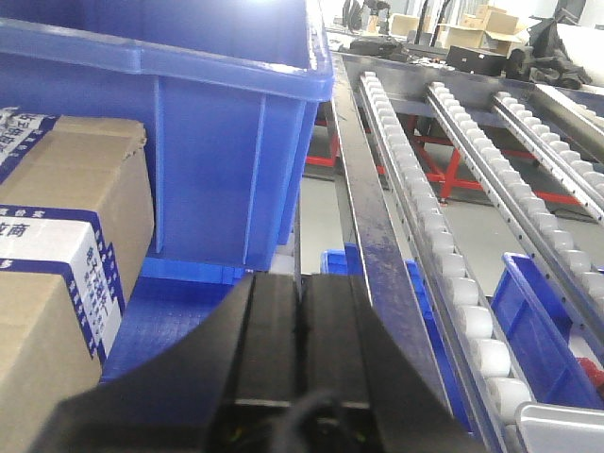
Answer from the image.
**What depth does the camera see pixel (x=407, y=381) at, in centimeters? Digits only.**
7.6

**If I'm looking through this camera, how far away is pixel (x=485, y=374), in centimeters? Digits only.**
35.2

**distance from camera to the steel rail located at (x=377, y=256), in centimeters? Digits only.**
38.9

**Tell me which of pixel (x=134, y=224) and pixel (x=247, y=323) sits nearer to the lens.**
pixel (x=247, y=323)

